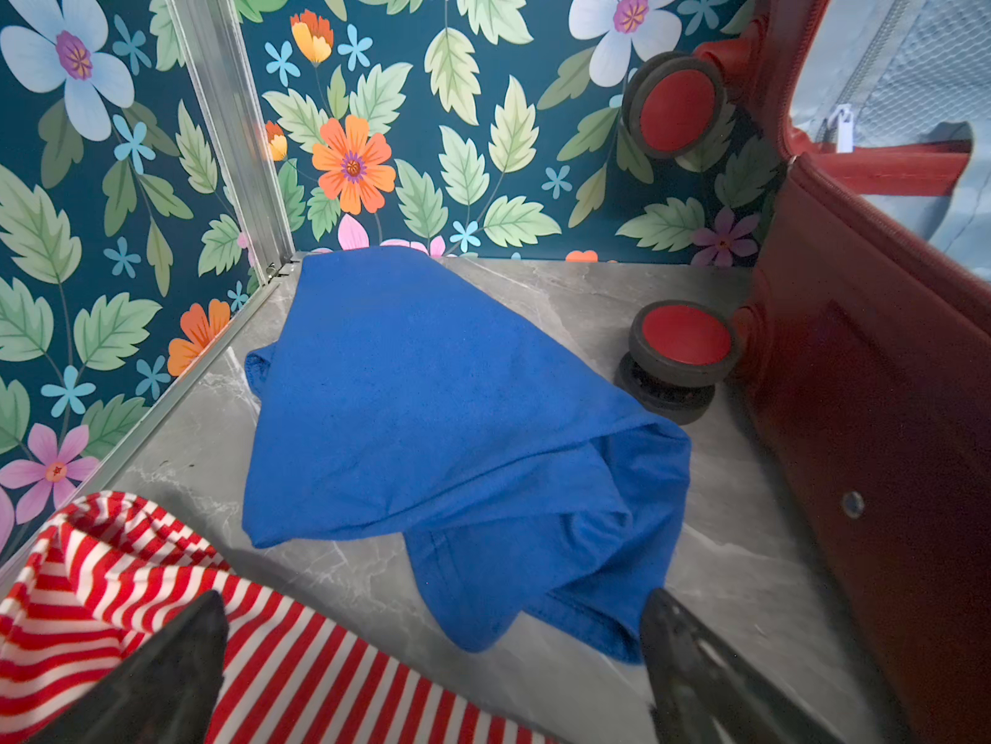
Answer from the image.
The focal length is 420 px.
Would lifting the red-capped caster wheel at [684, 335] straight up in the picture leave it on the right side of the image? -> yes
If the large dark-red hard-shell suitcase at [895, 419] swapped spots with whatever lies at the centre of the frame, would the large dark-red hard-shell suitcase at [895, 419] head left or right? -> left
